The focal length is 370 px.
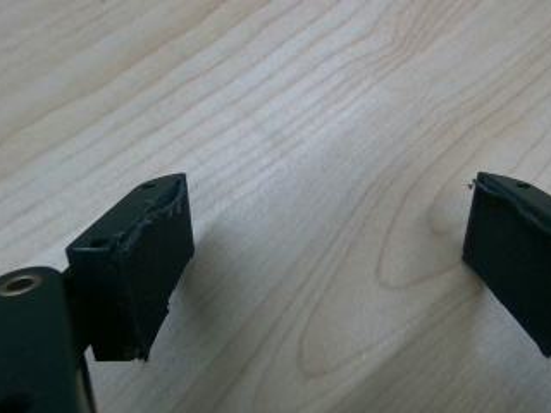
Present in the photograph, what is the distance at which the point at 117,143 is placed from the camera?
0.392 feet

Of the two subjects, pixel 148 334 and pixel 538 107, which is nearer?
pixel 148 334

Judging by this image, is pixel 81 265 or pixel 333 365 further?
pixel 333 365

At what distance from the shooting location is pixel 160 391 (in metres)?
0.090

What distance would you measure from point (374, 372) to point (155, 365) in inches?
2.08

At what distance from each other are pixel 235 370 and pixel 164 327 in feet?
0.070

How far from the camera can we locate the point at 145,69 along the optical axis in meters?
0.132

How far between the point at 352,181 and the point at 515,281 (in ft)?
0.167

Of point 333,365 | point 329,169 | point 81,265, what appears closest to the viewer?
point 81,265

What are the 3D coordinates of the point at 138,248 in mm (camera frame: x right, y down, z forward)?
(-24, 8, 68)

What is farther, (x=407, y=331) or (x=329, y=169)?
(x=329, y=169)

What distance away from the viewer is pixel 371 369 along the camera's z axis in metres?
0.088

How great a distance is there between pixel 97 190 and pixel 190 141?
0.100ft

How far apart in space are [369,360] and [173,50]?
0.119 m

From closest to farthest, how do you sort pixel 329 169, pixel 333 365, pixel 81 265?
pixel 81 265, pixel 333 365, pixel 329 169

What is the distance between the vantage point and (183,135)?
0.391ft

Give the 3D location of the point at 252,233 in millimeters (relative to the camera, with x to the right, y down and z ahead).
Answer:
(-6, 7, 104)

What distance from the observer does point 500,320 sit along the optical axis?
0.090 metres

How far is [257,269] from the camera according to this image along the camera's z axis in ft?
0.328

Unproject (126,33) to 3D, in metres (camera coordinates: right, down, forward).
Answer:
(-0.054, -0.063, 0.139)

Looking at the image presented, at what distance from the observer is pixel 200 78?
12.8 centimetres

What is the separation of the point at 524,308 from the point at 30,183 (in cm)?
13.2

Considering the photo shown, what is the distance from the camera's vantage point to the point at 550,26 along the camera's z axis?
0.128m
